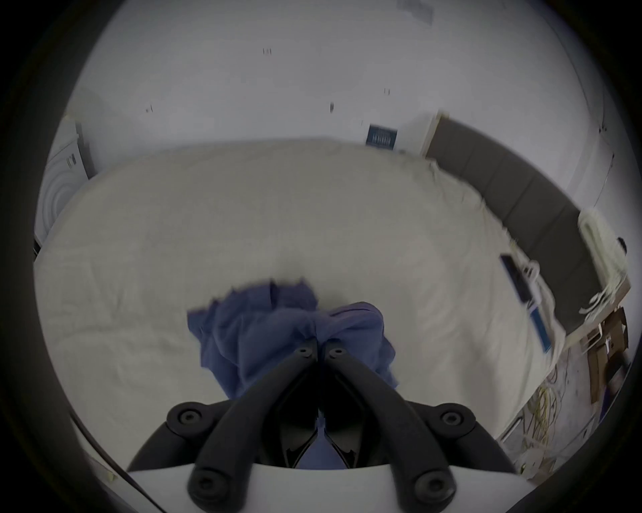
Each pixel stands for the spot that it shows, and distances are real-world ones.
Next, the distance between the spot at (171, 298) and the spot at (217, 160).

~19.4in

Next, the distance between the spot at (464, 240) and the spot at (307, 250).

~15.6in

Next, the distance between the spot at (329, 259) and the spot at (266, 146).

~22.7in

